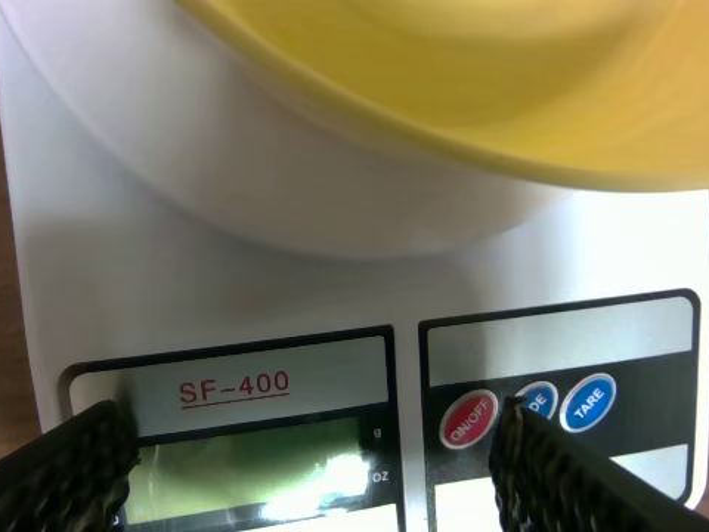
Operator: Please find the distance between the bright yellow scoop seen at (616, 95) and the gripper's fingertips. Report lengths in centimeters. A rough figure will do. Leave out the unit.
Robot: 8
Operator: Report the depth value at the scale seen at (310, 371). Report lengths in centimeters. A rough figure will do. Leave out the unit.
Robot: 10
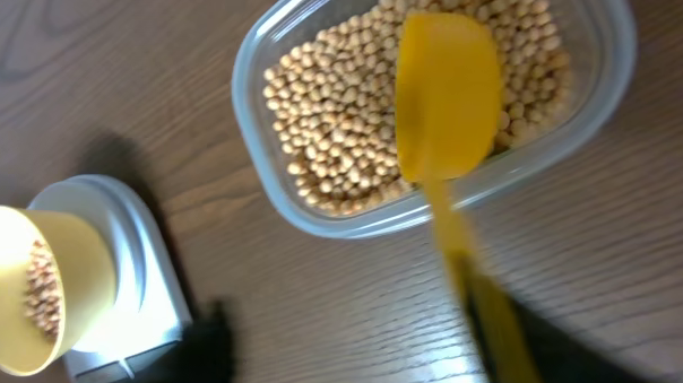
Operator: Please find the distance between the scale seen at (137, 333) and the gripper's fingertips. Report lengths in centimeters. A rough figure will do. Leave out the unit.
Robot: 27
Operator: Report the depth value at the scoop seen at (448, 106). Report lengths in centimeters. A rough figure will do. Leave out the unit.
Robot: 13
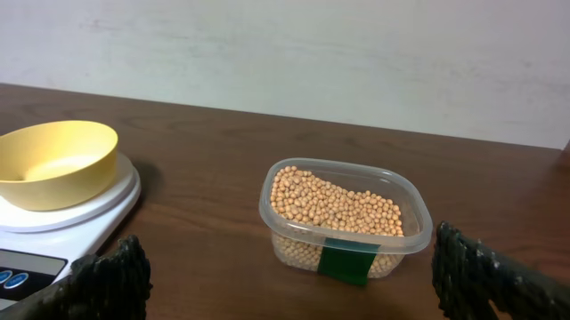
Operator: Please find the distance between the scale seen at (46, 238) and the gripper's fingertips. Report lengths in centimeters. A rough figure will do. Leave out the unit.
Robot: 28
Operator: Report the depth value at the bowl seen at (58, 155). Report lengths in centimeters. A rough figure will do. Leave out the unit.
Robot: 33
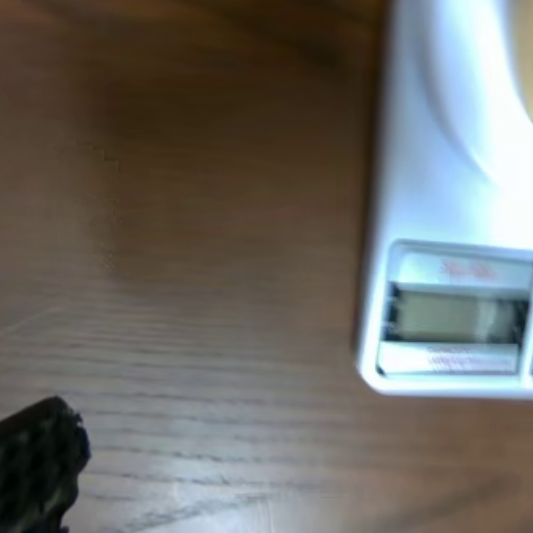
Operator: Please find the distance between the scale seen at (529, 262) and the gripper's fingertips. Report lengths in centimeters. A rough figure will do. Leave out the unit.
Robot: 15
